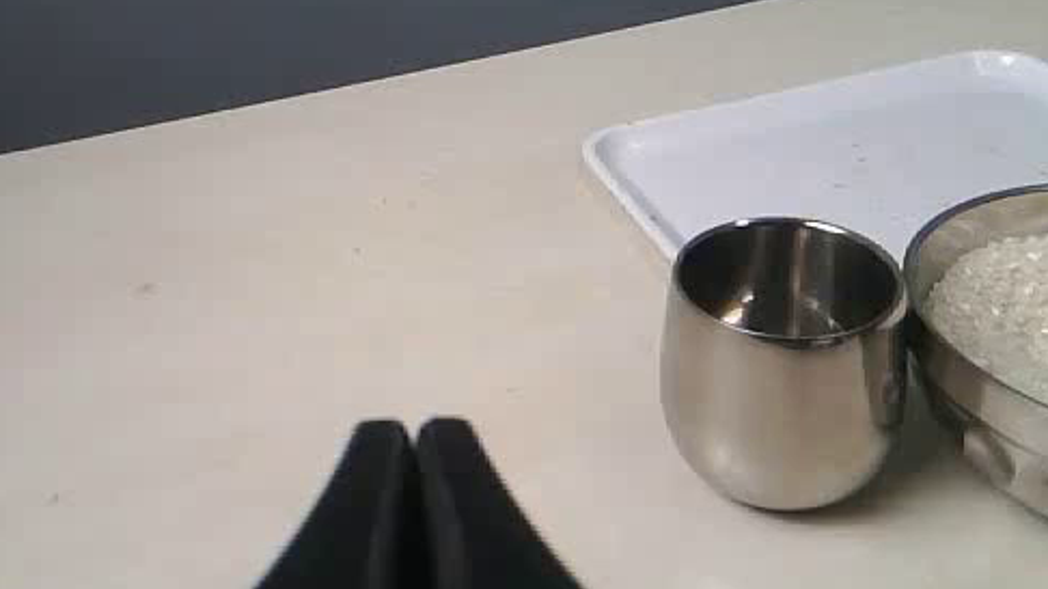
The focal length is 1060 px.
please estimate depth for the bowl
12.6 inches.
Which one is closer to the lens, the cup or the tray, in this image?
The cup.
How far does the cup extend at its longest?
4.2 inches.
